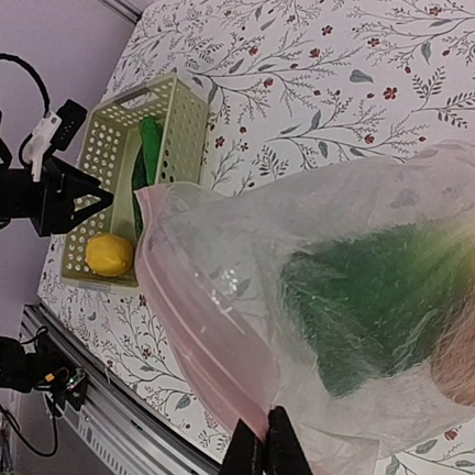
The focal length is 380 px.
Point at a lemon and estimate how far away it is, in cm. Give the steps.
Location: (109, 252)
Edge pixels: (109, 234), (109, 276)
Span in pixels = 276 - 234 = 42 px
Real span ~ 6.0 cm
Depth = focal length * real span / span in pixels = 380 * 6.0 / 42 = 54.3 cm
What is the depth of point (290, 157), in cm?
43.4
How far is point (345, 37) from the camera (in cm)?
42.8
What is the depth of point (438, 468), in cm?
27.2
